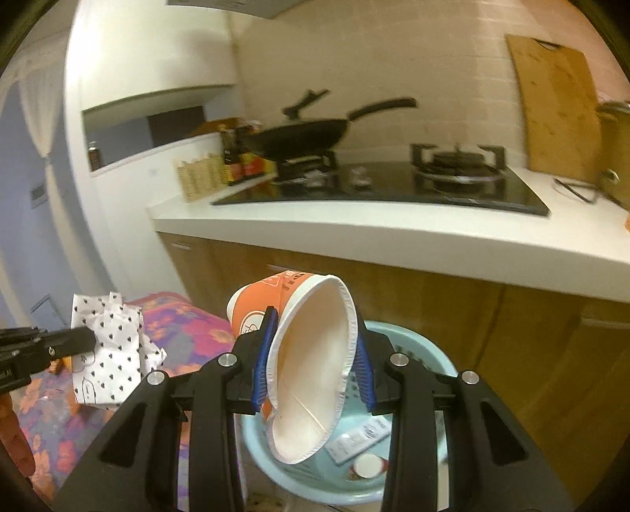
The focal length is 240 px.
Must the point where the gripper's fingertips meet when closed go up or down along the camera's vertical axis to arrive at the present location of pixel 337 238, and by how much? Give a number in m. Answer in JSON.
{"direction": "up", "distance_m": 0.059}

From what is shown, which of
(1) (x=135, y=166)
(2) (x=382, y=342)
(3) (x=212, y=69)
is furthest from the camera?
(3) (x=212, y=69)

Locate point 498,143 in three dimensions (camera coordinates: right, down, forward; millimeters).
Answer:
(572, -349, 529)

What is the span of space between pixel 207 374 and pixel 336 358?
0.182 feet

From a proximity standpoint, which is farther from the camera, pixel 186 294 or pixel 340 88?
pixel 186 294

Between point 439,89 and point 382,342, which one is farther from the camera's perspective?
point 439,89

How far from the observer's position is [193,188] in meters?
0.81

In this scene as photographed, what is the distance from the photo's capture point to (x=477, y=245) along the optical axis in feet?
0.67

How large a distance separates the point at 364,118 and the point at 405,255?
2.305 feet

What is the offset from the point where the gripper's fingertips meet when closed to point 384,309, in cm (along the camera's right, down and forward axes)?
(10.4, 4.3, 21.6)

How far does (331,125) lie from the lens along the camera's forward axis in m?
0.53

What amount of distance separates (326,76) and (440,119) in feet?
1.48

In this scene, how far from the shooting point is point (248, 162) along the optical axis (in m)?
0.96

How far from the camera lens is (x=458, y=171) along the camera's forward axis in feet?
1.25

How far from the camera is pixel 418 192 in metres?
0.33

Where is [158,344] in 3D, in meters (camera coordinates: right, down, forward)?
(-0.242, 0.136, 0.301)

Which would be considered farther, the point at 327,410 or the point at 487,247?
the point at 487,247

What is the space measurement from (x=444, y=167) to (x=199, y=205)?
68.3cm

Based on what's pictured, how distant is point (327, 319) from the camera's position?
0.10 meters

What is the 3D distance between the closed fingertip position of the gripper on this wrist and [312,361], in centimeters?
2.9

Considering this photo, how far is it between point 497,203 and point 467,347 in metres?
0.20

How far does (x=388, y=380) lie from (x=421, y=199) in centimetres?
29.3

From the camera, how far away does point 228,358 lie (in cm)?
7.7

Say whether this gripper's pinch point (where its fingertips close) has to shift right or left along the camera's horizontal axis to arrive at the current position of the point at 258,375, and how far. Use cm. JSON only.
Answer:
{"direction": "left", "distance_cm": 2.0}

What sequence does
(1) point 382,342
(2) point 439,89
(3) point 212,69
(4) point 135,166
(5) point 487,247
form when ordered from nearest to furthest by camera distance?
1. (1) point 382,342
2. (5) point 487,247
3. (2) point 439,89
4. (4) point 135,166
5. (3) point 212,69

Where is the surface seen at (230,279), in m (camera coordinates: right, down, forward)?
(-0.215, 0.060, 0.592)

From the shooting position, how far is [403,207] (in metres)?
0.31
